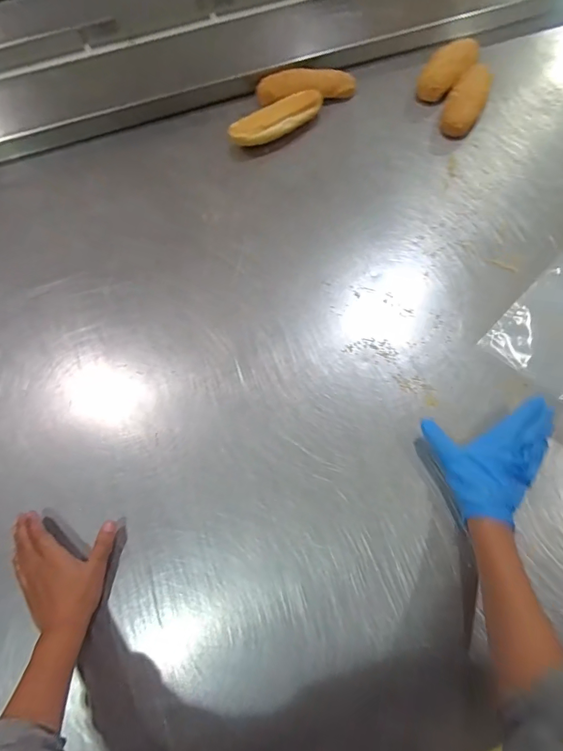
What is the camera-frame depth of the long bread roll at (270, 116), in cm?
72.8
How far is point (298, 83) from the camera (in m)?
0.731
